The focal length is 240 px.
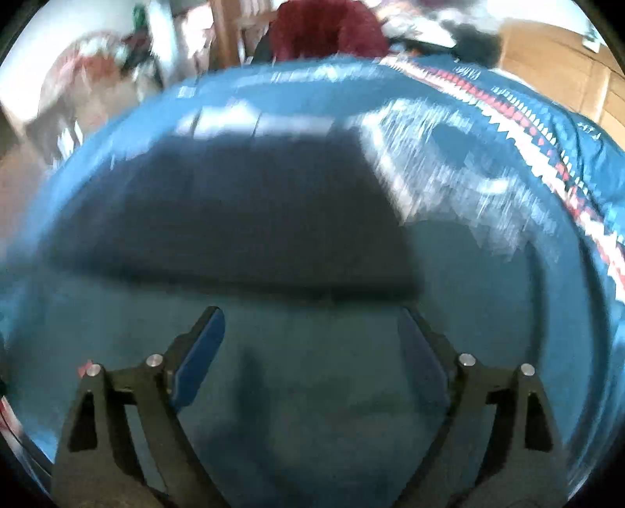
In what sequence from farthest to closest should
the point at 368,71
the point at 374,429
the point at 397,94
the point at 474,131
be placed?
the point at 368,71 > the point at 397,94 > the point at 474,131 > the point at 374,429

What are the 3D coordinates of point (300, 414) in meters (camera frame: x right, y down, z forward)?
(-0.004, 0.090, 0.111)

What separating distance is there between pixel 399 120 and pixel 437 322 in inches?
11.60

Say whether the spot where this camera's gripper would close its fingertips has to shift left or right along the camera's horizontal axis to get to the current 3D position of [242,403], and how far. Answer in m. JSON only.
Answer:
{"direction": "left", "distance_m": 0.038}

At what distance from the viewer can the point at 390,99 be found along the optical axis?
1.216ft

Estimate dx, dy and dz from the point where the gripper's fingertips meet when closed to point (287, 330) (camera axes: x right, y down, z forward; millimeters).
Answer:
(-14, 12, 12)

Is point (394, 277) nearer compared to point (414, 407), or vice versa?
point (414, 407)

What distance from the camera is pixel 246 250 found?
178 mm

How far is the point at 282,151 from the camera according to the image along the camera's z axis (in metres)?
0.269

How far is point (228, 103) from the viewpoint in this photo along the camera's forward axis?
453 mm

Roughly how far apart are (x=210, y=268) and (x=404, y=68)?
3.035 ft

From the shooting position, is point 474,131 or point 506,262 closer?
point 506,262

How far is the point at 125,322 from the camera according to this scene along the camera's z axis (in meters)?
0.143

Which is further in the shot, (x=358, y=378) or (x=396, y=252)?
(x=396, y=252)

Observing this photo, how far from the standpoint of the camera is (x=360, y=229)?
18.0cm

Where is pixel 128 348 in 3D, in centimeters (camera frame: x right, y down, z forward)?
(-13.2, 7.2, 13.0)

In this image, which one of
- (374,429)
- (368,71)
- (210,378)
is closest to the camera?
(374,429)

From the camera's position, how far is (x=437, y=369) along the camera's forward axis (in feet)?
0.219

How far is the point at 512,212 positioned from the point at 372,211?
0.478ft

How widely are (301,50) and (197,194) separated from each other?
135.8cm

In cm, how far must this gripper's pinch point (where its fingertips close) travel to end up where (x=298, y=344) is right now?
2.2

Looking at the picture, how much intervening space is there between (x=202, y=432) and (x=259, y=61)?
1.694m

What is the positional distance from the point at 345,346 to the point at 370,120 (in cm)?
31.8

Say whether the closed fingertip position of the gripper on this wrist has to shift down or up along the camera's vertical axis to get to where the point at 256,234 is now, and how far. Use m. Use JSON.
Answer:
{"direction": "up", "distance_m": 0.049}

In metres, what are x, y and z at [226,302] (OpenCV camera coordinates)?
(-0.054, 0.035, 0.152)

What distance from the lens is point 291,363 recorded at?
0.129 meters

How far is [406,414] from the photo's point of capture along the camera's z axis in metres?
0.103
